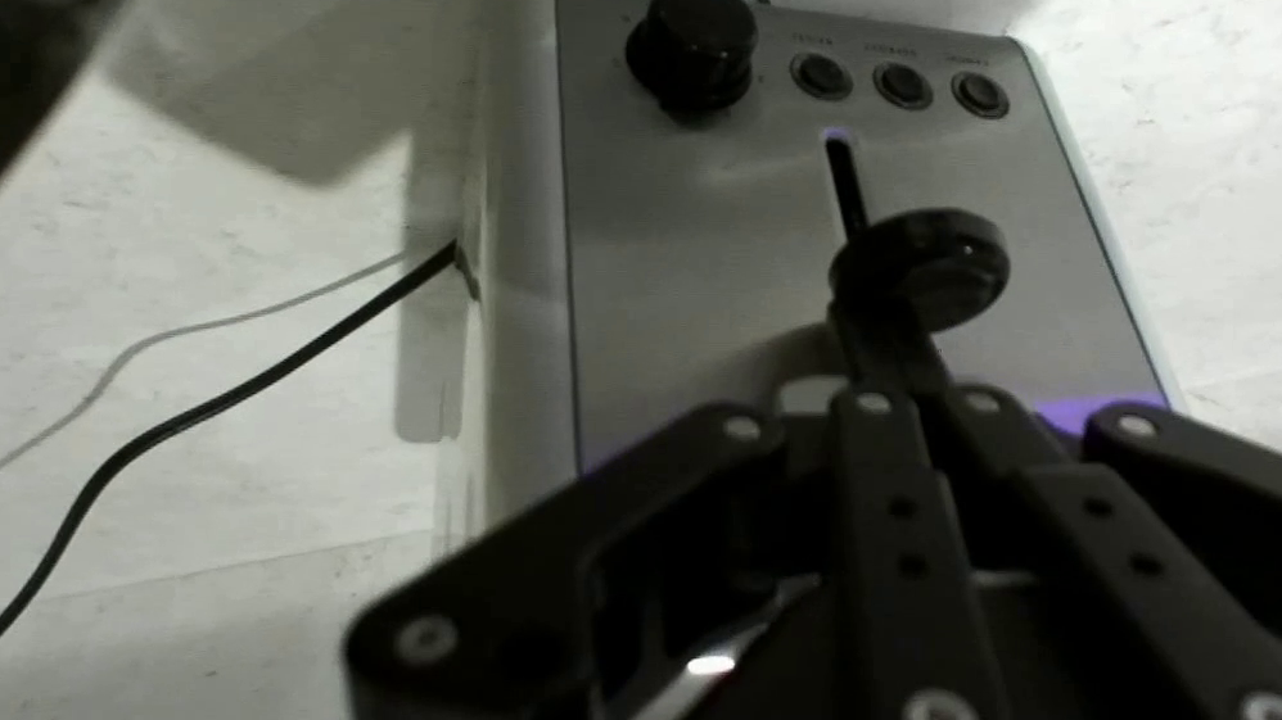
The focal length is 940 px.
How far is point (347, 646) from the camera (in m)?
0.08
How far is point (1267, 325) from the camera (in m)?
0.49
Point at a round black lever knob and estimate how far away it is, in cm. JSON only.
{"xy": [925, 259], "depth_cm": 15.9}
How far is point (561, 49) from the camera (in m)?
0.22
